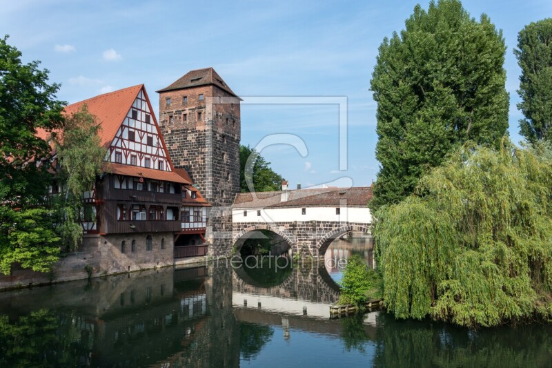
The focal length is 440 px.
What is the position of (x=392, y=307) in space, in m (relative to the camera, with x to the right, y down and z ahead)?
(3.94, 4.16, 14.67)

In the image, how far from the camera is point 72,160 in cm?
2316

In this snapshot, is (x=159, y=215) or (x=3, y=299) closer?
(x=3, y=299)

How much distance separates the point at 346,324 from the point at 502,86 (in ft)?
40.2

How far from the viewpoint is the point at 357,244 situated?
55.5 meters

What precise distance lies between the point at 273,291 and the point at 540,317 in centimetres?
1247

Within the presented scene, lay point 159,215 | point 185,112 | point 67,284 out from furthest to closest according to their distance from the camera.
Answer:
1. point 185,112
2. point 159,215
3. point 67,284

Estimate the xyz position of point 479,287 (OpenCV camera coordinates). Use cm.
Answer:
(596, 303, 1273)

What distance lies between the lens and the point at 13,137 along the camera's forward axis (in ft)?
67.3

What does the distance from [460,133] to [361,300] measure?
326 inches

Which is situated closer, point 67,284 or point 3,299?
point 3,299

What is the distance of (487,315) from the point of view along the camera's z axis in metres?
12.8

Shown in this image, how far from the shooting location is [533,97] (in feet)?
82.3

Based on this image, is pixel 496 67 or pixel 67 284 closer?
pixel 496 67

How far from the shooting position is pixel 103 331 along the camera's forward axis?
14531 millimetres

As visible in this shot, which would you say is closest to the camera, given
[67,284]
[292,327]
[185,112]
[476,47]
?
[292,327]

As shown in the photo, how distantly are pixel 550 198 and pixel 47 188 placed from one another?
23.3 metres

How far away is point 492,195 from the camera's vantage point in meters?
14.0

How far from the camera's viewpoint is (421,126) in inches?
717

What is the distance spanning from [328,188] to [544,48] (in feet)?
56.1

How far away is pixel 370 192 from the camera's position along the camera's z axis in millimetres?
31453

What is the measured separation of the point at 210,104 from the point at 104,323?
24.1m

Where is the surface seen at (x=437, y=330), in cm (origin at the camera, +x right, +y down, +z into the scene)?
(509, 460, 1369)
